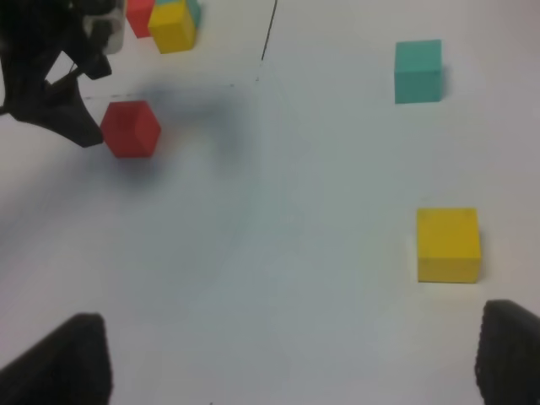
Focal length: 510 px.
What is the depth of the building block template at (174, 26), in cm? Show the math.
Physical size ≈ 4.8 cm
Endpoints: (150, 30), (193, 23)
Size in pixels = √((193 − 150)² + (30 − 23)²) = 44 px
Distance = focal length × physical size / size in pixels = 510 × 4.8 / 44 = 55.6 cm
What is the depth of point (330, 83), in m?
0.497
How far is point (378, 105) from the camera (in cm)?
46.8
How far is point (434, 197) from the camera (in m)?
0.399
